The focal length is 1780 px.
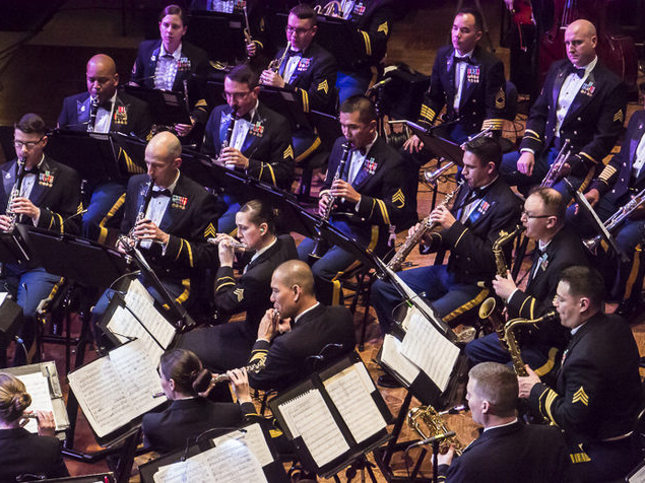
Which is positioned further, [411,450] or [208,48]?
[208,48]

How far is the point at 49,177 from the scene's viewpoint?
553 inches

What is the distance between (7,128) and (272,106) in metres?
2.85

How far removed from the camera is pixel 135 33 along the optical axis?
26.9 meters

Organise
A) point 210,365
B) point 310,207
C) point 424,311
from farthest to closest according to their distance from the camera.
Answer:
1. point 310,207
2. point 210,365
3. point 424,311

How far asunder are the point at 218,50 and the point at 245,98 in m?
4.00

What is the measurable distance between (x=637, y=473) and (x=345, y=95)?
9.70 m

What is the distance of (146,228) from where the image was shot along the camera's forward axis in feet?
42.0

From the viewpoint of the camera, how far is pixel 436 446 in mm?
9644

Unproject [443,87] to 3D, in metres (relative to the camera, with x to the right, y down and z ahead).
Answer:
(1.13, -1.44, 16.66)

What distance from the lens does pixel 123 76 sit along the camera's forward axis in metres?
23.8

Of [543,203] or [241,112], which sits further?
[241,112]

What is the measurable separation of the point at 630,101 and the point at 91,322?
9704mm

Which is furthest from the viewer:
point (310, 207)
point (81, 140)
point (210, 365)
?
point (310, 207)

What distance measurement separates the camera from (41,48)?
26.0 meters

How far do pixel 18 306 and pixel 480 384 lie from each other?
4544 mm

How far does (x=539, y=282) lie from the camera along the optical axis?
39.1 feet

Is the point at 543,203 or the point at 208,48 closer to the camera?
the point at 543,203

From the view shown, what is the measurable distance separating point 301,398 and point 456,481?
1209 millimetres

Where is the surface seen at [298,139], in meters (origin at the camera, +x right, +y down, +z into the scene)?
(-0.23, -0.97, 16.89)

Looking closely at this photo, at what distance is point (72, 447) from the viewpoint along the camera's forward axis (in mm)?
12203

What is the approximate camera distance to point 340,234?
11.6 metres

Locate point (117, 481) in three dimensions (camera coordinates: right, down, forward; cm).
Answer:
(-125, 147, 1089)
